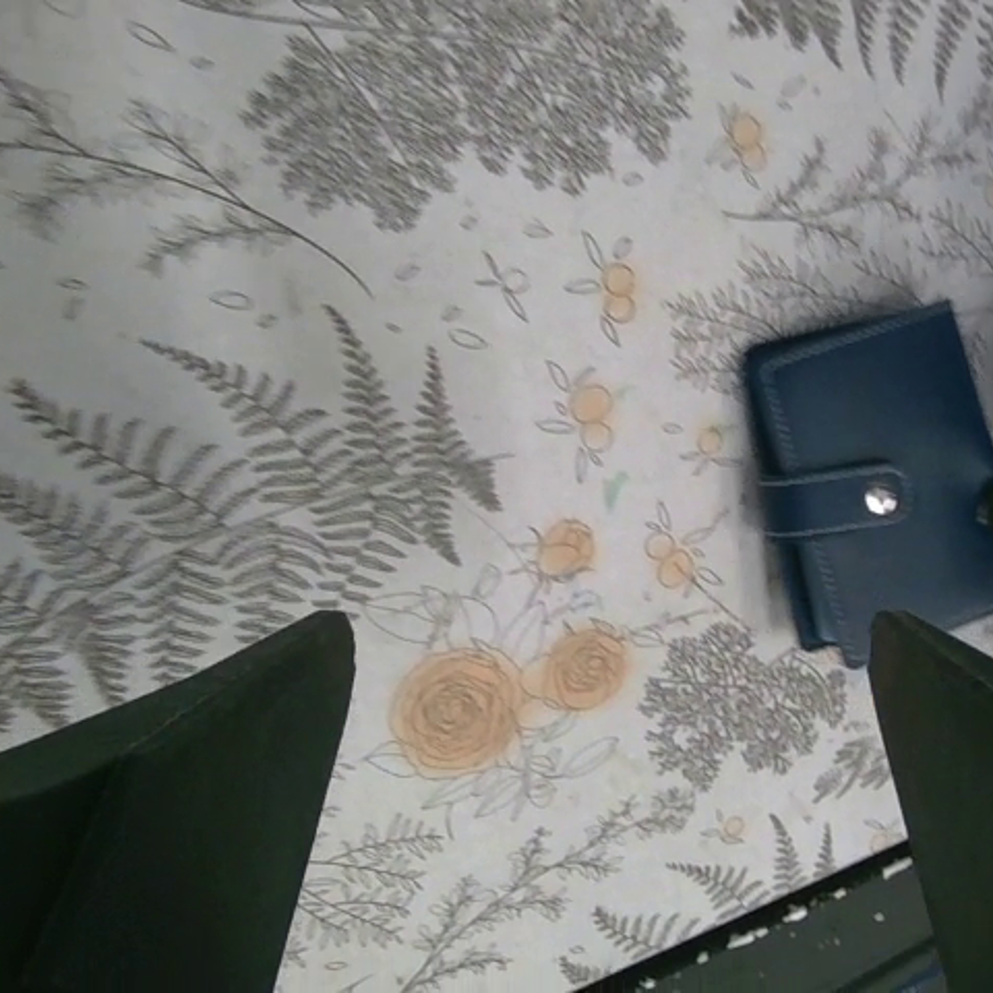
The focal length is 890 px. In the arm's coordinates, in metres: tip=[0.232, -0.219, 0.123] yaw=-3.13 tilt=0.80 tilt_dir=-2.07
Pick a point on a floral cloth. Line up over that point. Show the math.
Floral cloth: at (259, 294)
Spot straight below the gripper: (436, 502)
Gap right in the image ~ -0.042 m
Gap up in the image ~ 0.055 m
Image right, in the arm's axes = (cos(yaw), sin(yaw)) = (cos(-3.13), sin(-3.13)) = (-1.000, -0.012)
Image up, in the arm's axes = (-sin(yaw), cos(yaw)) = (0.012, -1.000)
Move = gap right * image right + gap up * image up = -0.042 * (-1.000, -0.012) + 0.055 * (0.012, -1.000) = (0.043, -0.054) m
Target = tip + move = (0.232, -0.219) + (0.043, -0.054) = (0.275, -0.273) m
Length of the move = sqrt(0.043**2 + (-0.054)**2) = 0.069 m
Already lined up (within 0.02 m)? 0.069 >= 0.02, so no
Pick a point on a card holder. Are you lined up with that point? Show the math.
Card holder: at (869, 429)
Spot straight below the gripper: (436, 502)
Gap right in the image ~ 0.133 m
Gap up in the image ~ 0.016 m
Image right, in the arm's axes = (cos(yaw), sin(yaw)) = (cos(-3.13), sin(-3.13)) = (-1.000, -0.012)
Image up, in the arm's axes = (-sin(yaw), cos(yaw)) = (0.012, -1.000)
Move = gap right * image right + gap up * image up = 0.133 * (-1.000, -0.012) + 0.016 * (0.012, -1.000) = (-0.133, -0.018) m
Target = tip + move = (0.232, -0.219) + (-0.133, -0.018) = (0.099, -0.237) m
Length of the move = sqrt((-0.133)**2 + (-0.018)**2) = 0.134 m
Lined up (within 0.02 m)? 0.134 >= 0.02, so no
